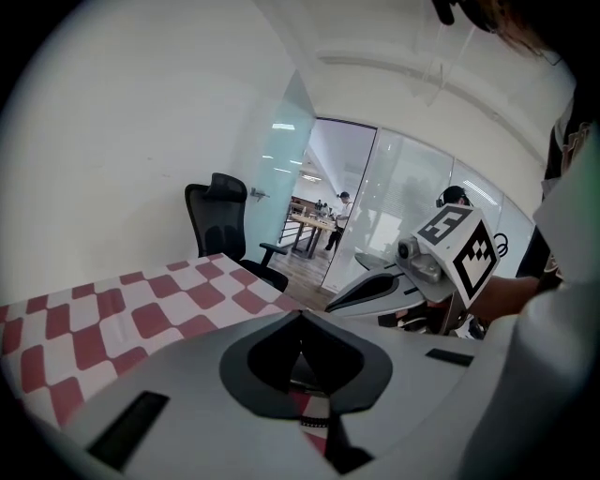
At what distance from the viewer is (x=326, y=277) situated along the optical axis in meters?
2.039

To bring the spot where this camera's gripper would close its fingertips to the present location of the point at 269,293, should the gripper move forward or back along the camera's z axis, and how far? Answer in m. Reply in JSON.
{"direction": "forward", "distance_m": 0.286}

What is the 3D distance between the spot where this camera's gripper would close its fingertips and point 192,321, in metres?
0.273

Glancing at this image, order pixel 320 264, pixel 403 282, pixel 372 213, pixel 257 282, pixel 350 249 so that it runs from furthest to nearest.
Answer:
1. pixel 320 264
2. pixel 350 249
3. pixel 372 213
4. pixel 257 282
5. pixel 403 282

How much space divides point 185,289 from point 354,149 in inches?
91.88

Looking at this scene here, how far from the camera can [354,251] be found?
1860mm

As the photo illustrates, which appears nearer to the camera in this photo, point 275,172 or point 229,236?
point 229,236

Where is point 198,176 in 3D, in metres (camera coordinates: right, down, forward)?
(-0.673, -0.429, 0.777)

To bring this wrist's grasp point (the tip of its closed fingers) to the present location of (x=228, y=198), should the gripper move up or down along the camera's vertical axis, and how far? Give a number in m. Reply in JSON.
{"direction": "up", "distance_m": 0.355}

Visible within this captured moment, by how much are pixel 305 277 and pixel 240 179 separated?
5.532 ft

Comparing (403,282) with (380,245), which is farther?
(380,245)

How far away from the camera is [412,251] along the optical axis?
13.4cm

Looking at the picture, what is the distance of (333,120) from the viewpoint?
1.647 meters

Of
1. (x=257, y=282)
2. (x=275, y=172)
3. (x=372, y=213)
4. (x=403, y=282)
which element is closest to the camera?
(x=403, y=282)

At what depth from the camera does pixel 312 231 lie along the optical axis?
319.2 centimetres

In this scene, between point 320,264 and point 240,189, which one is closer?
point 240,189

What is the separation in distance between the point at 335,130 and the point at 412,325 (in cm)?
243.6

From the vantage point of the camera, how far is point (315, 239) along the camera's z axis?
304.3 centimetres

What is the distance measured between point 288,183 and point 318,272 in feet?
5.228

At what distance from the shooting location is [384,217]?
5.457ft

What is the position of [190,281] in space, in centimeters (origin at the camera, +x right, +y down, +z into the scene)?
(-29.2, 11.0, 31.8)

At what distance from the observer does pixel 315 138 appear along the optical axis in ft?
6.199

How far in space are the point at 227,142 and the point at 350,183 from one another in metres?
1.695

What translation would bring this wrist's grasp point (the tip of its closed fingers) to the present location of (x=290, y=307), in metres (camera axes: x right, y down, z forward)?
(-0.034, 0.130, 0.259)

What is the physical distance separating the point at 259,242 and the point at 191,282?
139.8 centimetres

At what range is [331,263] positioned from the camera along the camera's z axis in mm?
1986

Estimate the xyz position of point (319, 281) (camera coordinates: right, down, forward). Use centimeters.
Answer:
(31.9, 65.9, 221.8)
